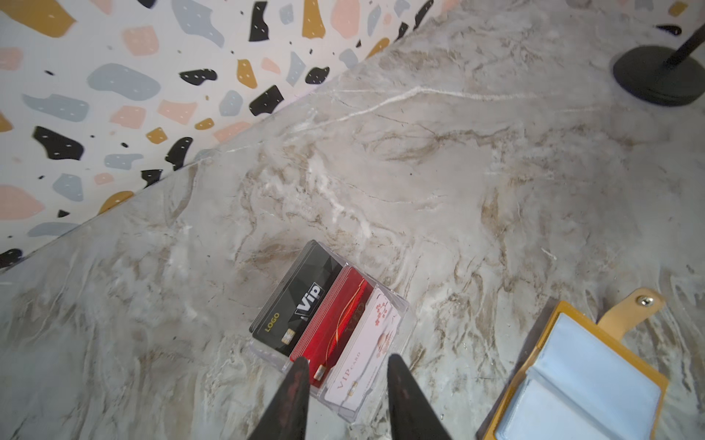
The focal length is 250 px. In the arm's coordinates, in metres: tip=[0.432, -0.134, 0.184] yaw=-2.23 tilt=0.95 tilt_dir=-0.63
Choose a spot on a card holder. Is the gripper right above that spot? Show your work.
Card holder: at (596, 377)
Going straight down, the gripper lands at: (353, 373)
Offset right in the image: about 0.223 m
Offset up in the image: about -0.005 m
Image right, in the arm's axes = (cos(yaw), sin(yaw)) = (cos(-2.23), sin(-2.23)) = (-0.612, -0.790)
Image up, in the arm's axes = (-sin(yaw), cos(yaw)) = (0.790, -0.612)
Move = offset right * image right + offset up * image up = 0.223 * (-0.612, -0.790) + (-0.005) * (0.790, -0.612) = (-0.140, -0.173) m
New position = tip + move = (0.432, -0.134) + (-0.140, -0.173) = (0.292, -0.307) m
Length of the move = sqrt((-0.140)^2 + (-0.173)^2) = 0.223 m
Lined up (within 0.02 m)? 0.223 >= 0.02, so no
